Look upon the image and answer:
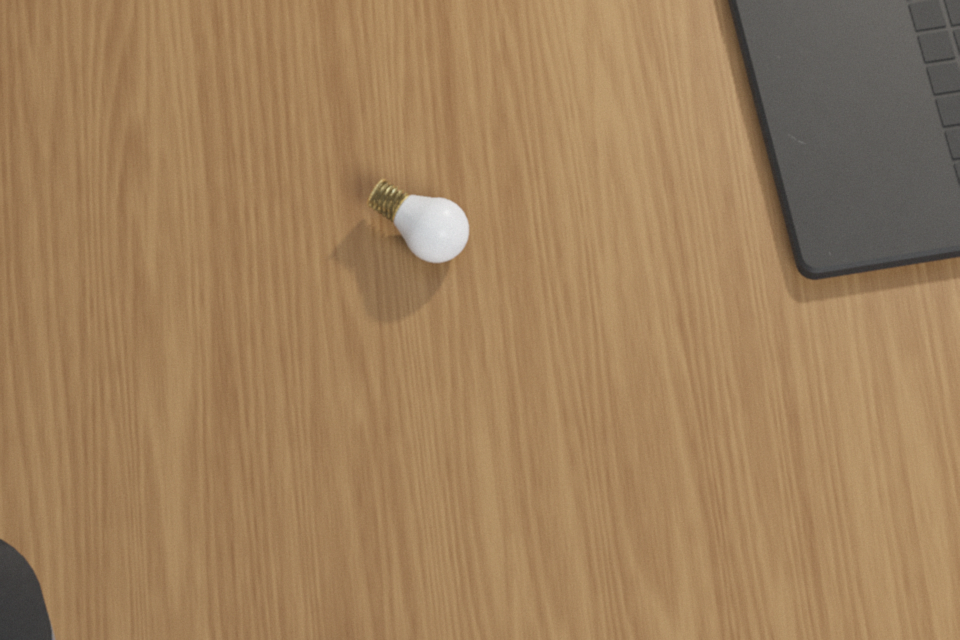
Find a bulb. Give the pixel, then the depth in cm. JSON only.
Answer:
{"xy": [422, 221], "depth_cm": 156.2}

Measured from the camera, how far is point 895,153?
5.272 ft

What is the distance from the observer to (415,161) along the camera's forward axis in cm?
161.0

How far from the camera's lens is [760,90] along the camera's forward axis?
5.315 ft

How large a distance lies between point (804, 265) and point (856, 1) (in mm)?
156

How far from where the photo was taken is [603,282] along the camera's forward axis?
1.584 m

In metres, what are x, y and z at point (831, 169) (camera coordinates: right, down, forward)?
(0.178, -0.076, 1.602)

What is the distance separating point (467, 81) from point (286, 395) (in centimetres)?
19.8

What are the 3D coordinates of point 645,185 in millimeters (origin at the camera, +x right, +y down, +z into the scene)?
(84, -68, 1608)

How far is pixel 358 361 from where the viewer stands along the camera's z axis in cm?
156.2

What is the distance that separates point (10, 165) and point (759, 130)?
1.252 feet

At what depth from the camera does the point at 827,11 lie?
64.61 inches

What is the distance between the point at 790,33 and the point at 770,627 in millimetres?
320

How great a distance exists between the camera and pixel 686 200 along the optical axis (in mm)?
1605

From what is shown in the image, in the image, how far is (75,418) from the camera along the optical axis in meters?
1.545
